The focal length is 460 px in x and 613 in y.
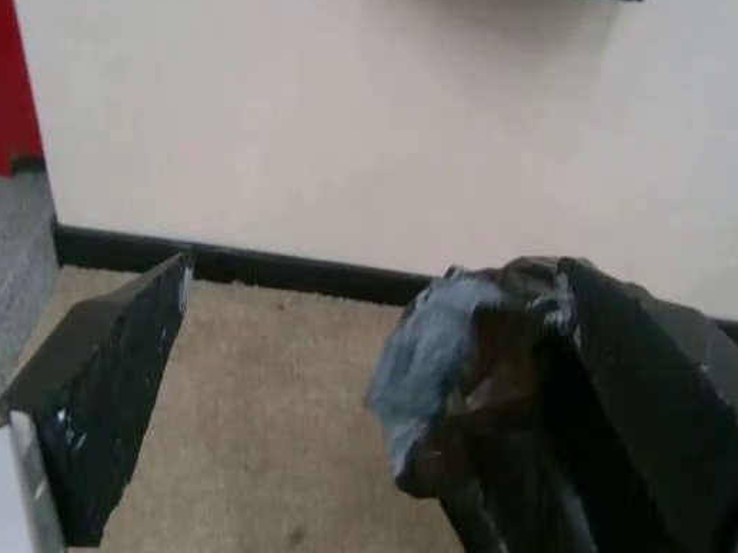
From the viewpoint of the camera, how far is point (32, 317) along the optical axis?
59.6 cm

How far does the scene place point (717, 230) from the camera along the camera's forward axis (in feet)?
2.45

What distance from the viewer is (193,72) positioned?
55.2 cm

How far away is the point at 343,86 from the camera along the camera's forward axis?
0.58 m

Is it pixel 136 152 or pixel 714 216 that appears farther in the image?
pixel 714 216

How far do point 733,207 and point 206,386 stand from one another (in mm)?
796

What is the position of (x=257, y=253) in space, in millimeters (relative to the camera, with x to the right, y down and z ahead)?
(-172, -26, 704)

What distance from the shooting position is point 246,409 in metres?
0.61

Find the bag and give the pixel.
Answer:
(481, 367)

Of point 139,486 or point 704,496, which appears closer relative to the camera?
point 704,496

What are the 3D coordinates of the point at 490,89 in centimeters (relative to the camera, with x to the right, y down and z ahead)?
(15.5, -17.9, 59.8)

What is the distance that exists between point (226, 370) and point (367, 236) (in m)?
0.25

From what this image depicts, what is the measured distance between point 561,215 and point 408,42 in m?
0.32

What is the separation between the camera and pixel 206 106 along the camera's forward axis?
22.67 inches

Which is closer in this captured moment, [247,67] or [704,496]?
[704,496]

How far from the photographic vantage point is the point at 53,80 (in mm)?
537

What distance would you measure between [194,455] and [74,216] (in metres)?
0.33

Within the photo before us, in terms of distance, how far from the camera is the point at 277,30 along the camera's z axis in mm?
538
